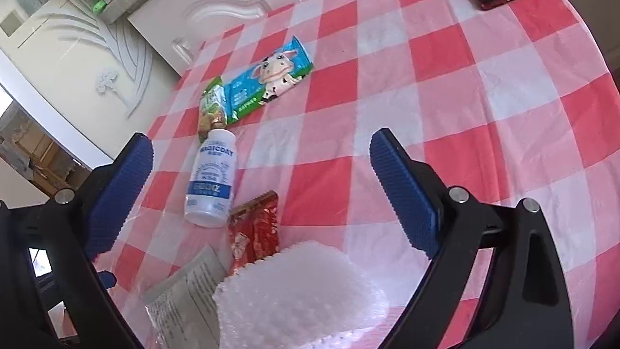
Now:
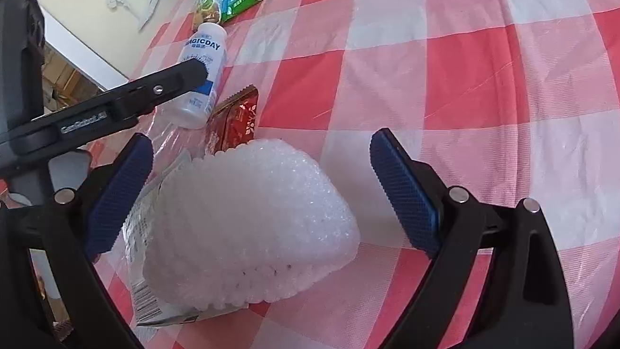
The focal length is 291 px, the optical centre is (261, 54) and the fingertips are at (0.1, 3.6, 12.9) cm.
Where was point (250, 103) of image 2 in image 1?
[271, 206]
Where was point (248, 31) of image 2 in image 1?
[255, 135]
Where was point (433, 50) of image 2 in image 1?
[429, 151]
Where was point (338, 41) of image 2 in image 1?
[347, 147]
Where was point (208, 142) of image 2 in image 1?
[234, 241]
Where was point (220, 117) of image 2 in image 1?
[244, 219]
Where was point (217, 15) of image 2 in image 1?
[223, 119]
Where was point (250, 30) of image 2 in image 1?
[258, 134]
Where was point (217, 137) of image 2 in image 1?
[247, 238]
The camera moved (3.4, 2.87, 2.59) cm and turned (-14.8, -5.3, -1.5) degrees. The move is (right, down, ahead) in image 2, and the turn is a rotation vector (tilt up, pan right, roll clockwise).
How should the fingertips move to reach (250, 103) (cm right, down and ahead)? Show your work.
Same point in image 1: (271, 206)
Lens distortion: large, but it has little effect on this depth
Corrected for the turn = (271, 206) rotated by (14.8, 5.3, 1.5) degrees = (293, 121)
Shift in x = 293 − 250 = 43 px
Pixels from centre = 293 − 261 = 32 px
Depth = (focal length × move right − pixels from centre × move ahead) ÷ shift = (291 × 3.4 − 32 × 2.59) ÷ 43 = (989.4 − 82.88) ÷ 43 = 906.52 ÷ 43 = 21.1 cm
Right of the camera = (x − centre x) × depth ÷ focal length = (250 − 261) × 21.1 ÷ 291 = -0.8 cm
Down from the camera = (y − centre y) × depth ÷ focal length = (103 − 54) × 21.1 ÷ 291 = 3.6 cm
Offset = (right, down, depth) − fingertips = (-0.8, 3.6, 21.1) − (0.1, 3.6, 12.9) = (-0.9, 0.0, 8.2) cm
Between the fingers? no
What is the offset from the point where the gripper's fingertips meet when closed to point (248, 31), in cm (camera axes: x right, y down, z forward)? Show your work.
Same point in image 1: (255, 135)
Lens distortion: small
Corrected for the turn = (255, 135) rotated by (14.8, 5.3, 1.5) degrees = (281, 58)
Shift in x = 281 − 248 = 33 px
Pixels from centre = 281 − 261 = 20 px
Depth = (focal length × move right − pixels from centre × move ahead) ÷ shift = (291 × 3.4 − 20 × 2.59) ÷ 33 = (989.4 − 51.8) ÷ 33 = 937.6 ÷ 33 = 28.4 cm
Right of the camera = (x − centre x) × depth ÷ focal length = (248 − 261) × 28.4 ÷ 291 = -1.3 cm
Down from the camera = (y − centre y) × depth ÷ focal length = (31 − 54) × 28.4 ÷ 291 = -2.2 cm
Offset = (right, down, depth) − fingertips = (-1.3, -2.2, 28.4) − (0.1, 3.6, 12.9) = (-1.4, -5.8, 15.5) cm
Between the fingers? no
